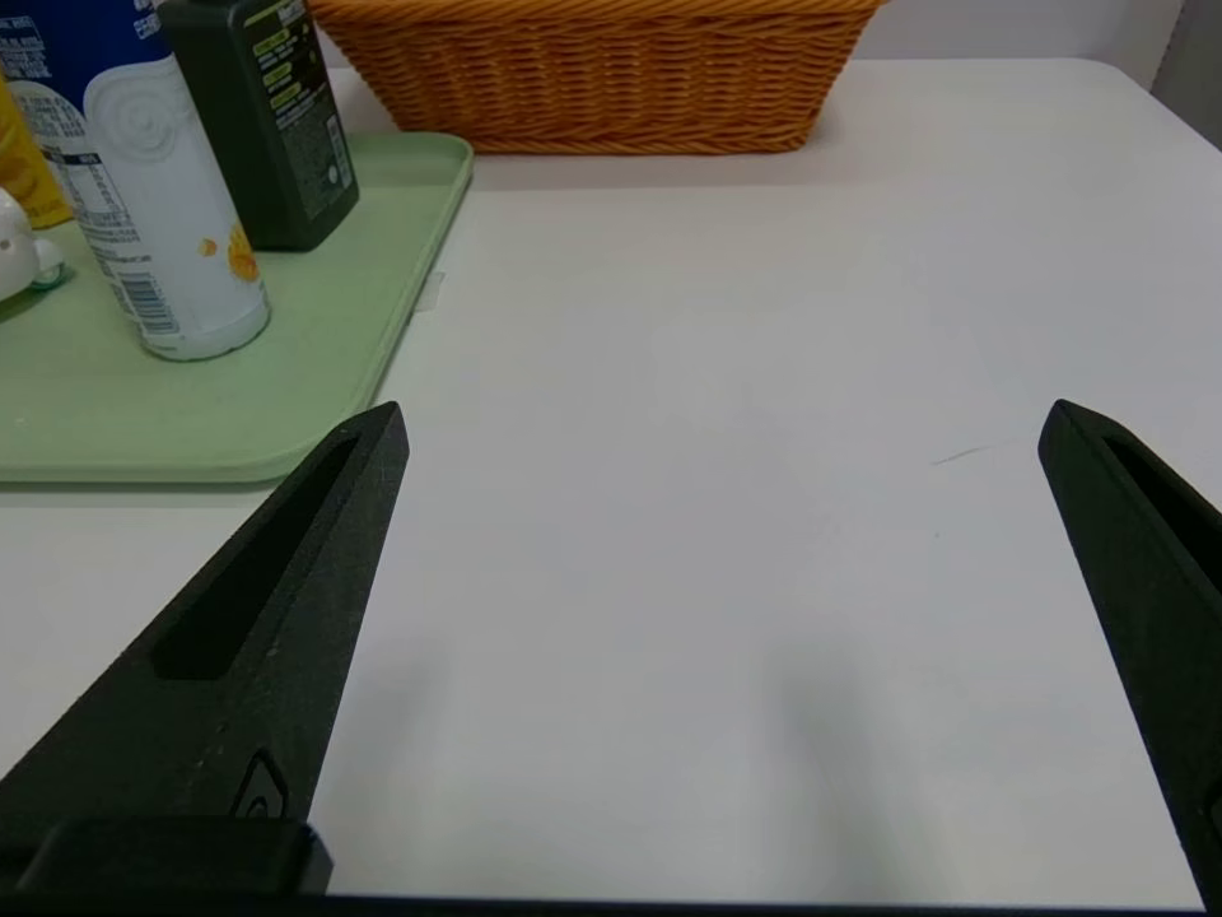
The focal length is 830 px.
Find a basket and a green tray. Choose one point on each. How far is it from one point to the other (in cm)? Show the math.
Basket: pixel (526, 74), depth ≈ 41.1 cm
Green tray: pixel (46, 403), depth ≈ 29.3 cm
Gap in the image plane ≈ 23.2 cm
Depth gap = 41.1 − 29.3 = 11.8 cm
Straight-line distance = √(gap in the image plane² + depth gap²) = √(23.2² + 11.8²) = 26.0 cm
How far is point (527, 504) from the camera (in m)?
0.255
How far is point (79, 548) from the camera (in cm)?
24.4
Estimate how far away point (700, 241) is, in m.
0.376
